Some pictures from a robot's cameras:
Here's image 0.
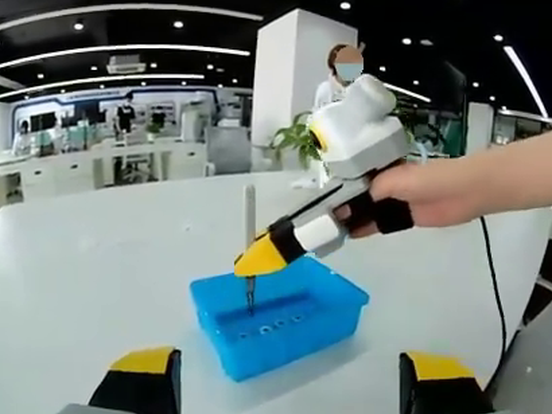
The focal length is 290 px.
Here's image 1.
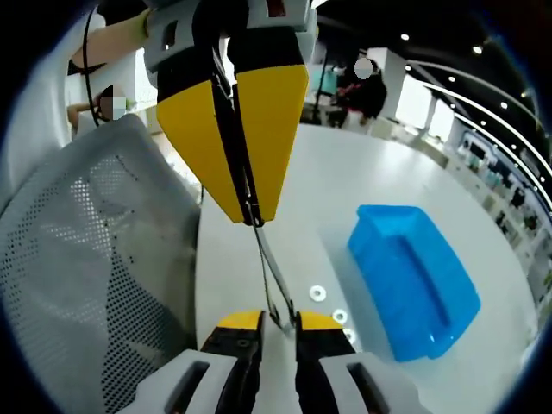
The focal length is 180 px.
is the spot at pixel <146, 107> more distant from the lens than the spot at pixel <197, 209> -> Yes
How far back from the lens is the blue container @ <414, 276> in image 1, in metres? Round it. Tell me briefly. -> Its depth is about 0.2 m.
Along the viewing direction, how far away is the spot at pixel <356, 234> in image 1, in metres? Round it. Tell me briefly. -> 0.2 m.
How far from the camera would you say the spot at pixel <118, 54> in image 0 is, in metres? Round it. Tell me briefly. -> It's about 3.9 m away.
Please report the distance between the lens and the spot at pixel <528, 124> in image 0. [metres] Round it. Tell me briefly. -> The camera is 3.5 m from the spot at pixel <528, 124> in image 0.
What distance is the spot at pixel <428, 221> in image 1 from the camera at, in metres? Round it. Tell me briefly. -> Maybe 0.2 m.
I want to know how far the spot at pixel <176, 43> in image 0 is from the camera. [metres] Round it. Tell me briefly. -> The depth is 4.0 m.
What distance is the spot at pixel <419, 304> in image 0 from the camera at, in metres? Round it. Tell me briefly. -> Approximately 0.4 m.
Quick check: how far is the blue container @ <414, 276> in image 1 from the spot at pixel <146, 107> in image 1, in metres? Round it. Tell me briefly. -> They're about 4.1 m apart.
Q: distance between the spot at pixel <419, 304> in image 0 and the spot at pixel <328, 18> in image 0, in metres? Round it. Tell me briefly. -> Estimated: 3.4 m.
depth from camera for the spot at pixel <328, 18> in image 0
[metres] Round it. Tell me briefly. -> Looks like 2.7 m.
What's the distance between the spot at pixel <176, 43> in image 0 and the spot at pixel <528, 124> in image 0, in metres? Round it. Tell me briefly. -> Roughly 6.4 m.
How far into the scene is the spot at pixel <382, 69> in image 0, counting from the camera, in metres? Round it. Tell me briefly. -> 4.1 m from the camera.
